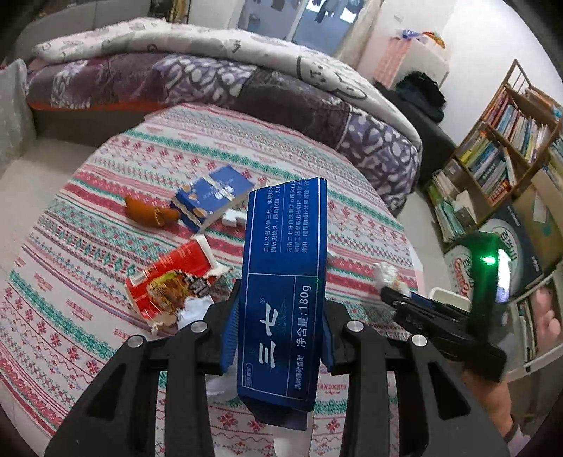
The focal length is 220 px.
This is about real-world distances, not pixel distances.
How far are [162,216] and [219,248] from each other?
0.077 m

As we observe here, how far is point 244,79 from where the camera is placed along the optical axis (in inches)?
16.34

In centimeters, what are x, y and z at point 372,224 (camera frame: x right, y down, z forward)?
(16.7, -1.4, 35.6)

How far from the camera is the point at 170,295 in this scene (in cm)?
15.9

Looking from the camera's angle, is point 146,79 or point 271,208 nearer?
point 271,208

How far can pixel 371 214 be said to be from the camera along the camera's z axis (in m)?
0.368

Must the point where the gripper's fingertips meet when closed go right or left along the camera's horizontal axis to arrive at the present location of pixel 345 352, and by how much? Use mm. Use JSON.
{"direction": "right", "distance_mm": 25}

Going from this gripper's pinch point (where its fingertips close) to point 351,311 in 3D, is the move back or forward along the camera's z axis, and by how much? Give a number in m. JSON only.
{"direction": "forward", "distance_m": 0.120}

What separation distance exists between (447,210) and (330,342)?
47.29 inches

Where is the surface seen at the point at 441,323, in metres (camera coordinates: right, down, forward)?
(0.127, 0.070, 0.120)

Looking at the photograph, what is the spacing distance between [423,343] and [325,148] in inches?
18.42

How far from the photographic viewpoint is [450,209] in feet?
2.858

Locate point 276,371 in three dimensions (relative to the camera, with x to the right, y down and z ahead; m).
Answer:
(-0.001, 0.065, 0.086)

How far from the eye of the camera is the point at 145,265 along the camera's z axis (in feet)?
0.659

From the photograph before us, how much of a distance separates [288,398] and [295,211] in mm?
91

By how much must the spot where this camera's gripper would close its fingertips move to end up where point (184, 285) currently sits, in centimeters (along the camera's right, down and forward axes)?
(-7.8, 1.0, 3.7)

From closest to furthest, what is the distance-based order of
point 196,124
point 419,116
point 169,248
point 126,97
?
point 169,248 < point 196,124 < point 126,97 < point 419,116

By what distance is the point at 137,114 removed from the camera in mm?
446

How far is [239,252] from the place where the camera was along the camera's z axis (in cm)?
25.0

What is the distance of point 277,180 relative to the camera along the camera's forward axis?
332 millimetres

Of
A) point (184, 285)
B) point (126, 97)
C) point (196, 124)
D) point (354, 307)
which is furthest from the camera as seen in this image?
point (126, 97)

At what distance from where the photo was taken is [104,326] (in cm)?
14.9

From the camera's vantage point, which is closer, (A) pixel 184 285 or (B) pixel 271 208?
(B) pixel 271 208

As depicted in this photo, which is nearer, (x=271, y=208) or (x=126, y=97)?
(x=271, y=208)

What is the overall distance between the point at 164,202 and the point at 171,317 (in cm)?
15.4

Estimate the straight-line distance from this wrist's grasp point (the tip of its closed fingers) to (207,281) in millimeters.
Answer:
82

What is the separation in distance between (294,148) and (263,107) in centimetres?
14.7
